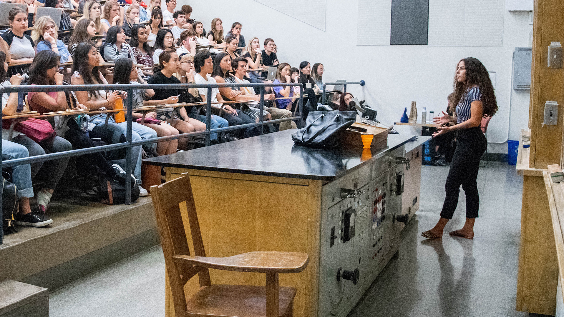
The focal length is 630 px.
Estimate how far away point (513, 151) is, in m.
9.766
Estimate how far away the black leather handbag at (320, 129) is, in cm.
369.7
